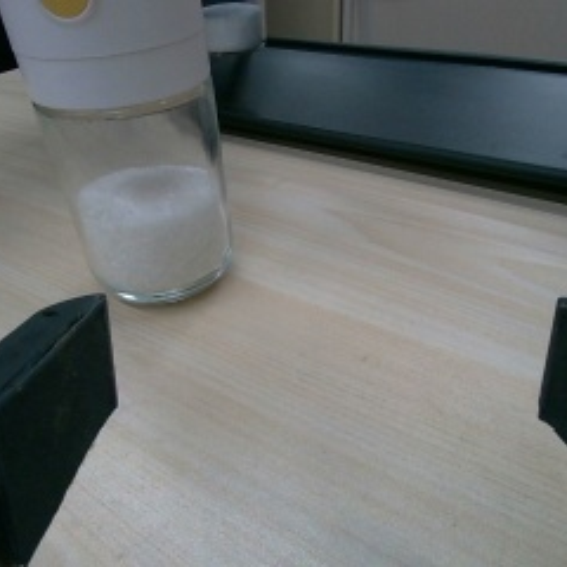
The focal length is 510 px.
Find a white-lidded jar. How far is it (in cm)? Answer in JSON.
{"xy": [114, 57], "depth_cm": 14.1}
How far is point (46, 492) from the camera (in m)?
0.074
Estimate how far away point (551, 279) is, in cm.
20.8
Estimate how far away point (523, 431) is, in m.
0.152
